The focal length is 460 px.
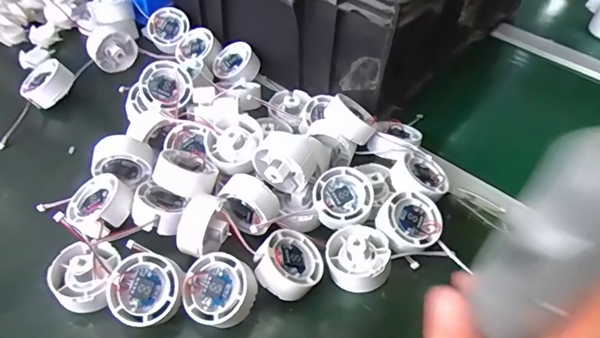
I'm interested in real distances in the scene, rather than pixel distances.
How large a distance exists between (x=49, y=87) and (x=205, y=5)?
8.20 inches

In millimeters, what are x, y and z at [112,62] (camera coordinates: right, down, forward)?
(-238, -134, 580)

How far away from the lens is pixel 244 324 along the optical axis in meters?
0.369

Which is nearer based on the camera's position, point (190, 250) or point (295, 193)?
point (190, 250)

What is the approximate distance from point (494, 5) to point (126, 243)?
0.597 m

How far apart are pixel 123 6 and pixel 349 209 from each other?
41.6cm

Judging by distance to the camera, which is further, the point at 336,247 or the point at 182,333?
the point at 336,247

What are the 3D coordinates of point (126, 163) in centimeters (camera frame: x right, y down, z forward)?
(-16.3, -0.5, 43.2)

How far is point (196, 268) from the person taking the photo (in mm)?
364

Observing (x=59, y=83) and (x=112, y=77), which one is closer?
(x=59, y=83)

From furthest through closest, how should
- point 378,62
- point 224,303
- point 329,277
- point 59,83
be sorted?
point 59,83 → point 378,62 → point 329,277 → point 224,303

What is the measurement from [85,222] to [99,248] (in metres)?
0.029

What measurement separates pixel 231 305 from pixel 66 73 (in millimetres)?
364

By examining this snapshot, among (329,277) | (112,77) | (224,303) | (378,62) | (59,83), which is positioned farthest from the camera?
(112,77)

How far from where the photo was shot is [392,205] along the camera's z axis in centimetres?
40.8

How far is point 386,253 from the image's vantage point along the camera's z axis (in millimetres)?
391

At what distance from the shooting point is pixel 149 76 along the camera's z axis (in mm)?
485

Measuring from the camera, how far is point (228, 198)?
40.6 cm

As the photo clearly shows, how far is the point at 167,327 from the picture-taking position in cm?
36.5

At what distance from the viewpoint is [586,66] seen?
0.641m

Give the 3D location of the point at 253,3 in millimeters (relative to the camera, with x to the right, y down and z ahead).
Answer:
(-56, -202, 559)

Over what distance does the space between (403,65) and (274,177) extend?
0.665ft

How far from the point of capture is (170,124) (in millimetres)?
464
